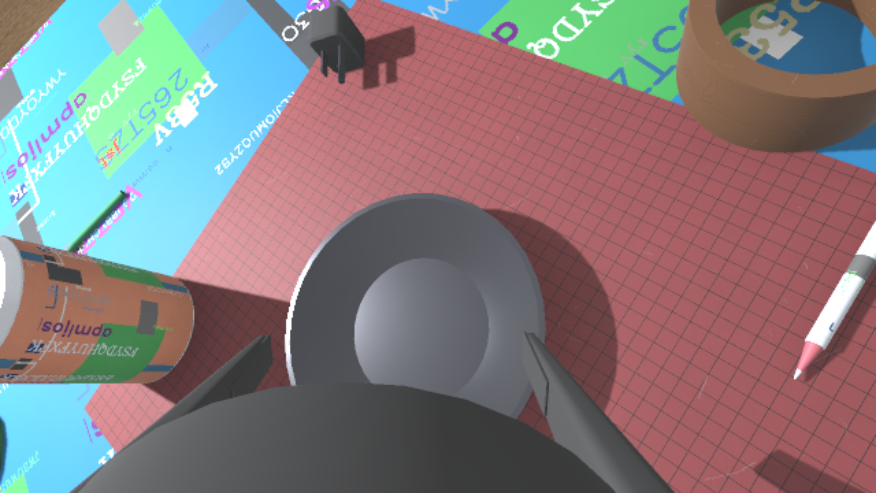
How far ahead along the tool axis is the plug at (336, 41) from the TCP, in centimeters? approx. 19.0 centimeters
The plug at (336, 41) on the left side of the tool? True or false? true
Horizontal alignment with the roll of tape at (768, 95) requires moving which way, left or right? right
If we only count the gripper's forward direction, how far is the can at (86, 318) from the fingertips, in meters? approx. 0.098 meters
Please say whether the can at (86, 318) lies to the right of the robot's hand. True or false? false
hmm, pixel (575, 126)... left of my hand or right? right
